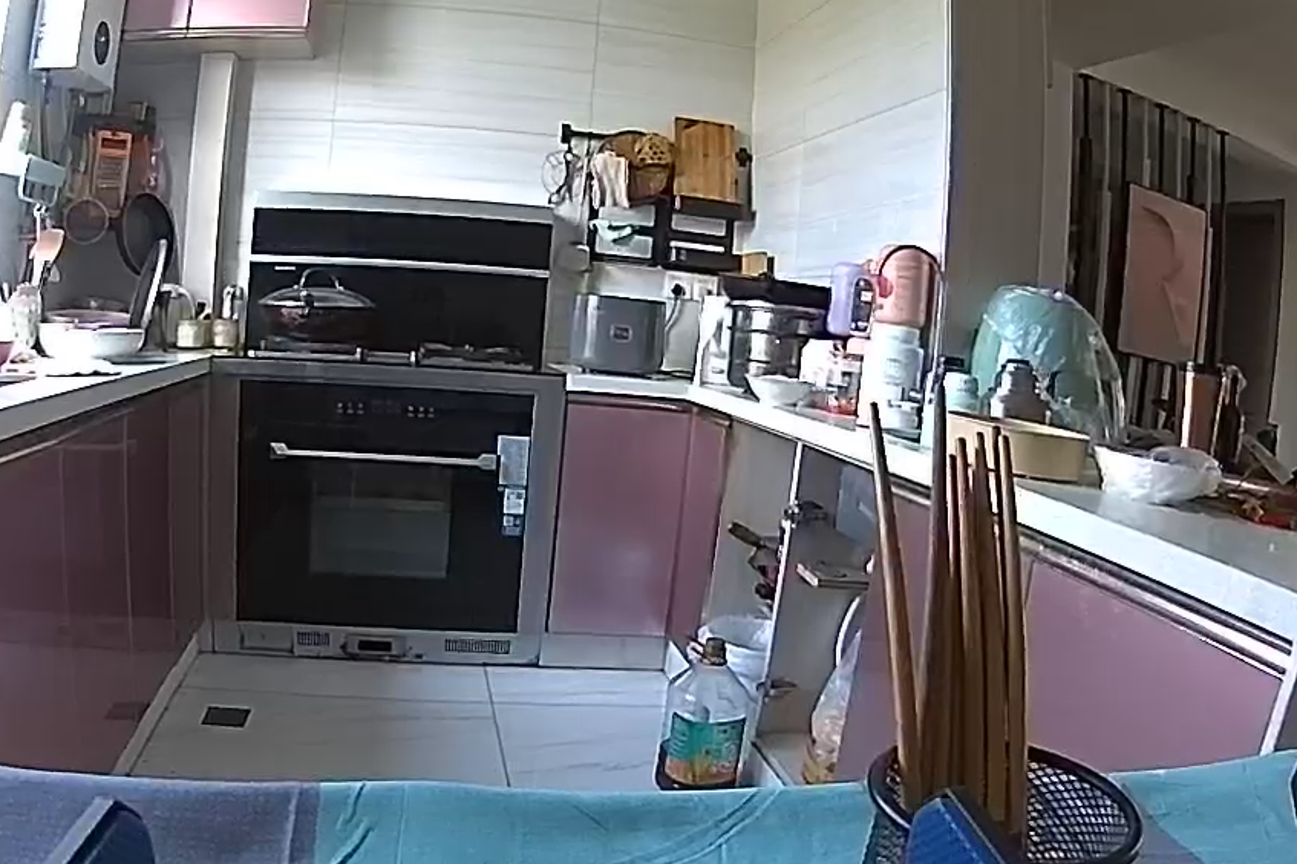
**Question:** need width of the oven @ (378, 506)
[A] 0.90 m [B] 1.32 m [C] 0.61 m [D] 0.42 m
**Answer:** A

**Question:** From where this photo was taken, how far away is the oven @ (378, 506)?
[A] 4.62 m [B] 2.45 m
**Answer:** B

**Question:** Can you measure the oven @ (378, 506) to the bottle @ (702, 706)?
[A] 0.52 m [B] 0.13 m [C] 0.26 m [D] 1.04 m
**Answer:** D

